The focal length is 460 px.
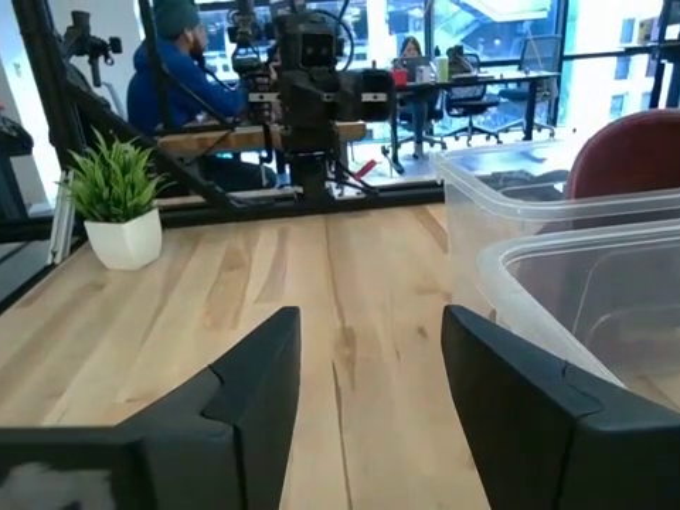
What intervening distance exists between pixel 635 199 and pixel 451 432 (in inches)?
7.35

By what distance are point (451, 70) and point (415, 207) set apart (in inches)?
133.28

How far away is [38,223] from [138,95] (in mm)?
1429

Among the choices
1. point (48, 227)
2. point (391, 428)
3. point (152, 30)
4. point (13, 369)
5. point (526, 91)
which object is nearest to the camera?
point (391, 428)

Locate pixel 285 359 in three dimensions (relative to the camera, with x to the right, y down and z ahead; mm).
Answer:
(-10, 19, 84)

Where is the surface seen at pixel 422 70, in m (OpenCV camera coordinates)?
(0.664, -1.482, 3.690)

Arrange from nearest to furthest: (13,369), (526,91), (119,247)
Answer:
(13,369)
(119,247)
(526,91)

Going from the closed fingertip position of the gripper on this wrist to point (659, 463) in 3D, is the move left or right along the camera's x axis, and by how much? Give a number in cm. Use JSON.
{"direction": "right", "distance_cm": 2.2}

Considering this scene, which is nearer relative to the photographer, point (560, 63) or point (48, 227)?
point (48, 227)

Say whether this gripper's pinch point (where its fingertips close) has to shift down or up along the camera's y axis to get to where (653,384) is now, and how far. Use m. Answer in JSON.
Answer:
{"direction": "down", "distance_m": 0.077}

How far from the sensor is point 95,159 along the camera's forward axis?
0.56 metres

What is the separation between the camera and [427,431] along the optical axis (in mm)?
315

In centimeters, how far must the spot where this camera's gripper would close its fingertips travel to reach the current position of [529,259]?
14.0

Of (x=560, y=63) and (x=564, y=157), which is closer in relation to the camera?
(x=564, y=157)

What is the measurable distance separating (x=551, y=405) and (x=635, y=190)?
294 mm

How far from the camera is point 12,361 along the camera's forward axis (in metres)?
0.42

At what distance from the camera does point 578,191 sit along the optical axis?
292mm

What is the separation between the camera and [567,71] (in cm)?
386.9

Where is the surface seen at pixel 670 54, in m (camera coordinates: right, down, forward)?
(2.369, -1.435, 3.275)

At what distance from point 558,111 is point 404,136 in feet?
4.48

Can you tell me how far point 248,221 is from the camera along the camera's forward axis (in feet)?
2.41

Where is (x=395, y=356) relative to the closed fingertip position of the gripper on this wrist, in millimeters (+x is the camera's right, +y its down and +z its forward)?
(37, 68, 284)

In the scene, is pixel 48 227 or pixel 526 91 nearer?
pixel 48 227

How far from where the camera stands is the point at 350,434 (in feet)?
1.04

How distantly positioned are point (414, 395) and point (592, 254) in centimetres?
17.4

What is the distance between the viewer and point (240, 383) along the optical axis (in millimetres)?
69

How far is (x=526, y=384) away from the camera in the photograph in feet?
0.23
